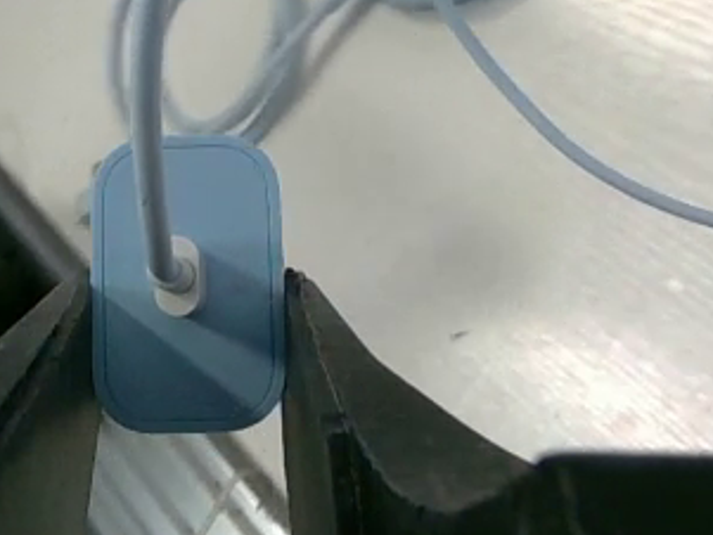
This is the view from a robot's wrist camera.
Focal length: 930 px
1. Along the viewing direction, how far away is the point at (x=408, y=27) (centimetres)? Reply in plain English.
The z-distance from the camera to the point at (x=408, y=27) is 40.5 cm.
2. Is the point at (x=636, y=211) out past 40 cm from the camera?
no
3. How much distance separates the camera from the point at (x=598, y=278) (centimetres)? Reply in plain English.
The point at (x=598, y=278) sits 34.8 cm from the camera.
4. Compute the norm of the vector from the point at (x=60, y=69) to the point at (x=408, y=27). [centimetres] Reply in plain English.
In the real scene, the point at (x=60, y=69) and the point at (x=408, y=27) are separated by 26.1 cm, point to point.
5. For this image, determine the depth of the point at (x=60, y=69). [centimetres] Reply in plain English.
The depth of the point at (x=60, y=69) is 56.1 cm.
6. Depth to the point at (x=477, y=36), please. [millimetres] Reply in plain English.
Along the camera's viewing axis, the point at (x=477, y=36) is 385 mm out.
